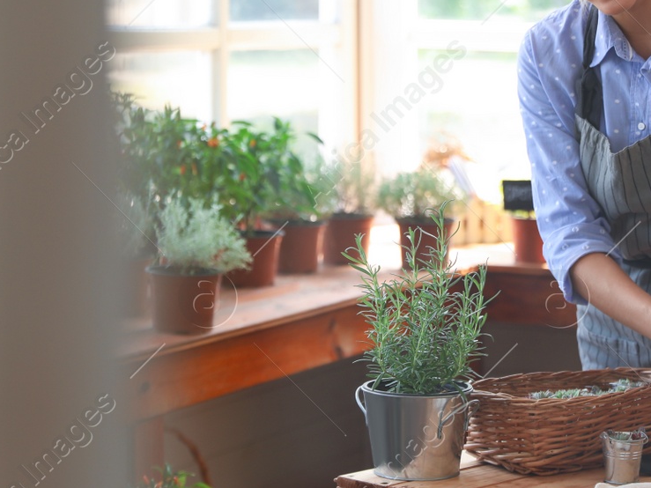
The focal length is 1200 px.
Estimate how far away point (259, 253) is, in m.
2.668
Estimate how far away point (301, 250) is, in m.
2.826
